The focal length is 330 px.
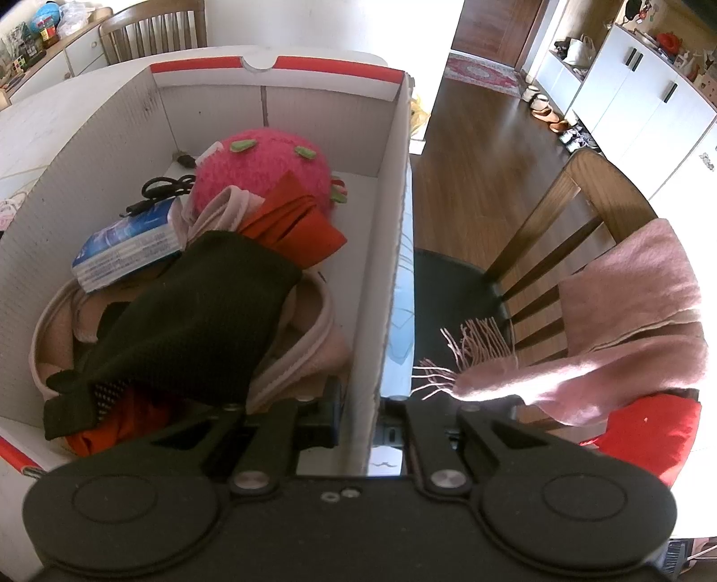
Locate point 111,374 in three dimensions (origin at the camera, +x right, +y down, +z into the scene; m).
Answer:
(-0.091, 0.024, 0.102)

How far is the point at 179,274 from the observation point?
144 mm

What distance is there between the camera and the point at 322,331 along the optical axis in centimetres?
16.9

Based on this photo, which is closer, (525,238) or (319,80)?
(319,80)

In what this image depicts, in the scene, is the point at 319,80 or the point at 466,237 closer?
the point at 319,80

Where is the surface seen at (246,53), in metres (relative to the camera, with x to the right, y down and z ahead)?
(-0.163, -0.398, 0.386)

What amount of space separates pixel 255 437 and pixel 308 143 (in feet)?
0.633

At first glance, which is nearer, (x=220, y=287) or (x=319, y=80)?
(x=220, y=287)

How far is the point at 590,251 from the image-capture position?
1226 mm

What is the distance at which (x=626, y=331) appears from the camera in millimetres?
321

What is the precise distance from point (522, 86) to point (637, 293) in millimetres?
2576

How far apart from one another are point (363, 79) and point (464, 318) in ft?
1.451

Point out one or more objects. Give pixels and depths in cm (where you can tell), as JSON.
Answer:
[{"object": "cardboard box", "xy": [394, 250]}, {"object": "blue tissue pack", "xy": [130, 246], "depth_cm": 17.1}, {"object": "black cloth", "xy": [192, 323], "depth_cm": 12.6}, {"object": "pink scarf", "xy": [627, 323], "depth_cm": 32.1}, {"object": "pink plush", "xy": [269, 170], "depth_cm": 17.9}, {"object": "red cloth", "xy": [645, 438]}]

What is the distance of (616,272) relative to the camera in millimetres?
348

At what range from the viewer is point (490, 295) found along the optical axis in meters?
0.588

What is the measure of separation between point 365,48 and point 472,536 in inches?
52.28

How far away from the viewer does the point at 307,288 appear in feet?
0.593

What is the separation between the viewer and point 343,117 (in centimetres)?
23.3
